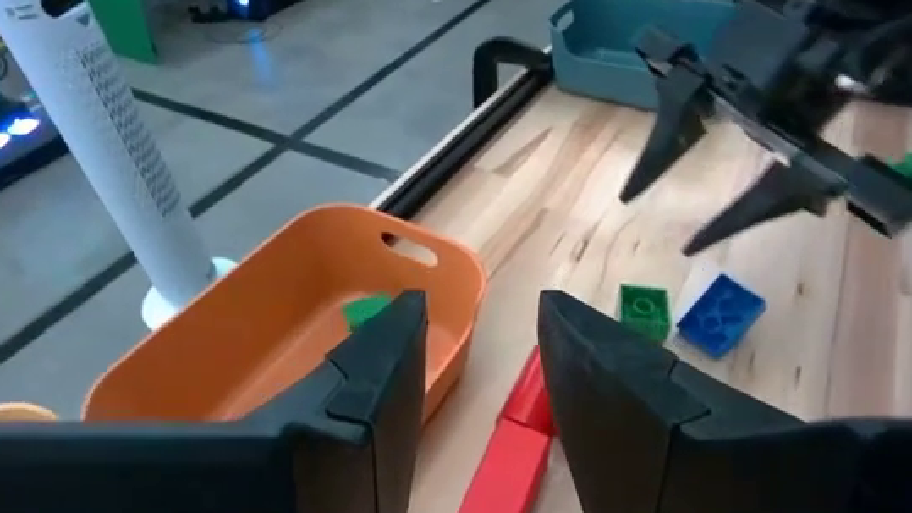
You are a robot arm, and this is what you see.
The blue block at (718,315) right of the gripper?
yes
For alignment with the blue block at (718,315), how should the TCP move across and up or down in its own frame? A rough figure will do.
right 0.18 m, down 0.13 m
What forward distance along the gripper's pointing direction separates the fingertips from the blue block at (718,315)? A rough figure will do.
0.22 m
